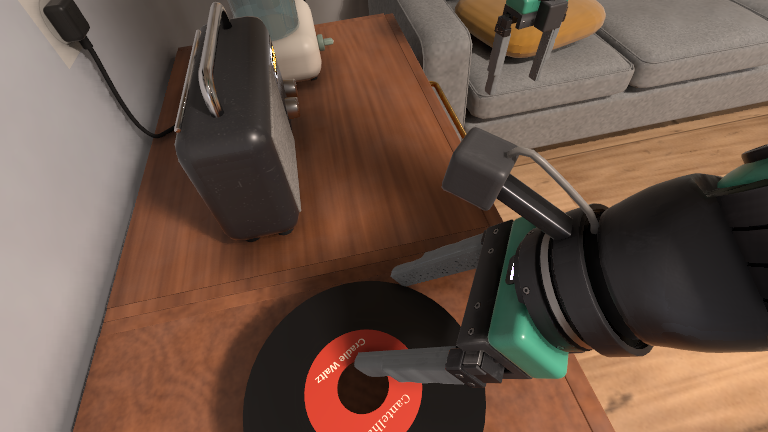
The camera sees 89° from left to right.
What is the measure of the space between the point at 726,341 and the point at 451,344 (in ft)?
0.609

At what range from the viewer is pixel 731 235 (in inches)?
5.29

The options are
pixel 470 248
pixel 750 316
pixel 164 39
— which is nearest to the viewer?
pixel 750 316

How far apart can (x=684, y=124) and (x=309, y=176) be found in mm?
1740

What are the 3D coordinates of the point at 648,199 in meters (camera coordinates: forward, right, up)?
(0.151, 0.102, 0.006)

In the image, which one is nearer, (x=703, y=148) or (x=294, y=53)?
(x=294, y=53)

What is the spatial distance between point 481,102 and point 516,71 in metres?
0.153

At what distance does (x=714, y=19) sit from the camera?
125.0 cm

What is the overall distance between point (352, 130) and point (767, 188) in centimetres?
49.6

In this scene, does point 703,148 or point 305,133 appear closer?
point 305,133

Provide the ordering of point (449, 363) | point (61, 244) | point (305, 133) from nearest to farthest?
point (449, 363)
point (61, 244)
point (305, 133)

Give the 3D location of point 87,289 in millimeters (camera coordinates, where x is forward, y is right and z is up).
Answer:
(411, -312, -77)

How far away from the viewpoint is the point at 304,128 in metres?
0.583

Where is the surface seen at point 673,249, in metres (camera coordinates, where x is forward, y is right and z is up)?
(0.139, 0.103, -0.012)

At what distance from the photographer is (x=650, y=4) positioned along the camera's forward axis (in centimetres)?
135.3

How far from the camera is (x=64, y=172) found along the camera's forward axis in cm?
41.4

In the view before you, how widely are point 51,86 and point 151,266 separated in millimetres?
219

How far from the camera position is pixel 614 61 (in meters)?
1.174

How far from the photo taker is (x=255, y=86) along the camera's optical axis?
1.257 feet

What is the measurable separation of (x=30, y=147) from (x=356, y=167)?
336 mm

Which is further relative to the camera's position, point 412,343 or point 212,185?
point 212,185

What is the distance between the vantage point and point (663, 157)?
4.878 feet

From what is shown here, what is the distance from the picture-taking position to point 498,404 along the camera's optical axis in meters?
0.325
